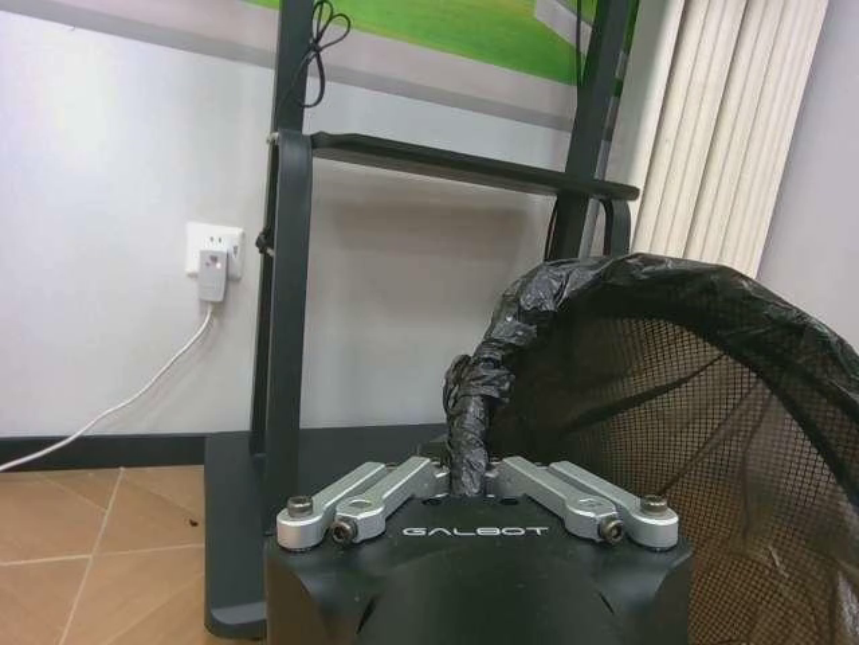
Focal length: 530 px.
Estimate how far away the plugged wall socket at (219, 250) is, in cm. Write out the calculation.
Actual size: about 9.0 cm
Edges: (186, 247), (243, 253)
Apparent size = sqrt((243 - 186)^2 + (253 - 247)^2) = 57 px
Distance from the camera = focal length * actual size / apparent size = 530 * 9.0 / 57 = 83.7 cm
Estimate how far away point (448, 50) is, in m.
0.93
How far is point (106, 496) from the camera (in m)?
0.84
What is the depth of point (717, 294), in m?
0.26
